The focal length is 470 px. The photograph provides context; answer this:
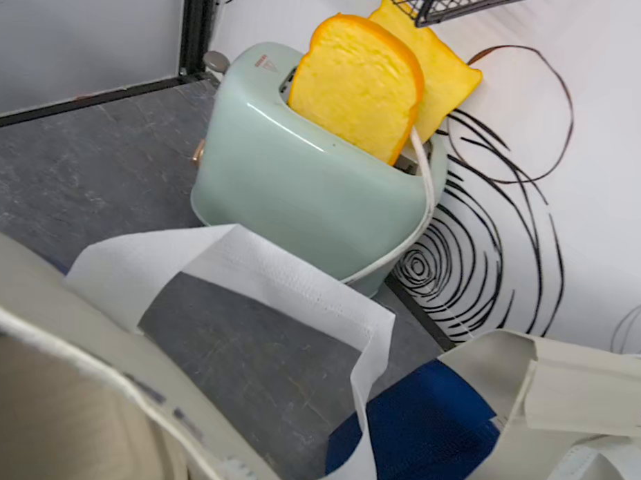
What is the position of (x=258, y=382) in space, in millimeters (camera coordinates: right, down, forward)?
(-59, 126, 427)

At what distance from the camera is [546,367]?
0.192 meters

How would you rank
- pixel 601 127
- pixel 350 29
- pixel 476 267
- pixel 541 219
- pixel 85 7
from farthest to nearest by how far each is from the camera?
pixel 85 7 → pixel 476 267 → pixel 541 219 → pixel 601 127 → pixel 350 29

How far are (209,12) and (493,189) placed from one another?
0.446 meters

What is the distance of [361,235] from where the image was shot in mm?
428

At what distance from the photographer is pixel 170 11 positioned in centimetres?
64.5

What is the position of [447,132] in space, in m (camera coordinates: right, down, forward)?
(0.131, -0.102, 0.494)

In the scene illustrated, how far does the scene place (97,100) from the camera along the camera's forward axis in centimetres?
58.4

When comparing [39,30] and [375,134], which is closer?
[375,134]

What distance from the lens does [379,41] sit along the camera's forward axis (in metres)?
0.364

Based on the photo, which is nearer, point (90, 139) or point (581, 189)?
point (581, 189)

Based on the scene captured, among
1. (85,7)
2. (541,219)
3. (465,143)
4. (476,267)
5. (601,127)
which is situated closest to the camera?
(601,127)

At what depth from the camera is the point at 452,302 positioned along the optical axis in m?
0.553

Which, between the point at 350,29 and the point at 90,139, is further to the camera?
the point at 90,139

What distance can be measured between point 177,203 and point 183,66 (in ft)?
0.908

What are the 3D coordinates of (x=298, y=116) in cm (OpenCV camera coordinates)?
(-2.0, -9.7, 40.4)

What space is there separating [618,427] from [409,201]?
0.231 m

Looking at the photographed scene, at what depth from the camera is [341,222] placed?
0.426 metres

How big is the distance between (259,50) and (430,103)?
16.5 cm

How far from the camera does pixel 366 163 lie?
39.9 centimetres

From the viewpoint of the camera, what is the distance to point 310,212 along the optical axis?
431mm

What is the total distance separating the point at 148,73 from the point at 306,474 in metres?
0.558
